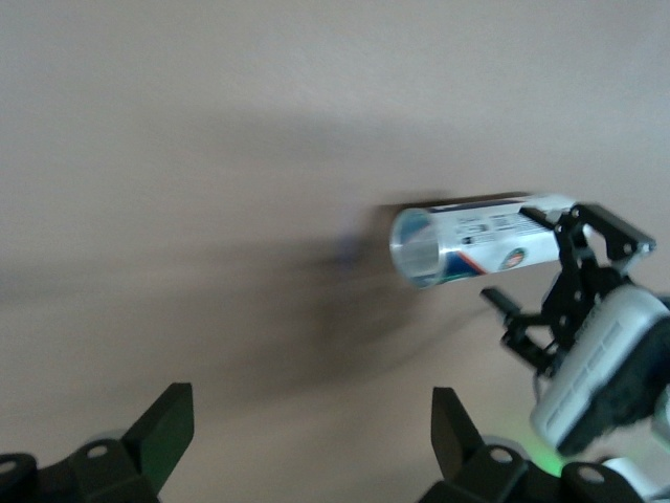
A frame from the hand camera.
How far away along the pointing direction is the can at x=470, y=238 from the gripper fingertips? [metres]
Still 0.194 m.
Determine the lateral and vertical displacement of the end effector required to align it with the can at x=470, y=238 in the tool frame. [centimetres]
It's 12.5 cm right and 6.1 cm up.
